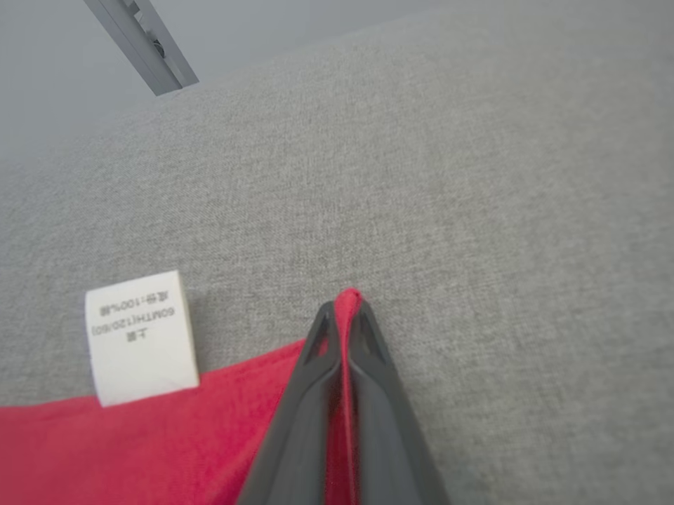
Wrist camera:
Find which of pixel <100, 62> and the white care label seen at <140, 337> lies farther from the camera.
pixel <100, 62>
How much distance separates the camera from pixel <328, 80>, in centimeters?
17.8 cm
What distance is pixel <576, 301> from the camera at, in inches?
3.3 in
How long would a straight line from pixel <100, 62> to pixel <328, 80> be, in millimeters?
486 mm
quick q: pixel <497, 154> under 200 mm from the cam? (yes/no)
yes
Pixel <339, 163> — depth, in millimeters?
132 mm
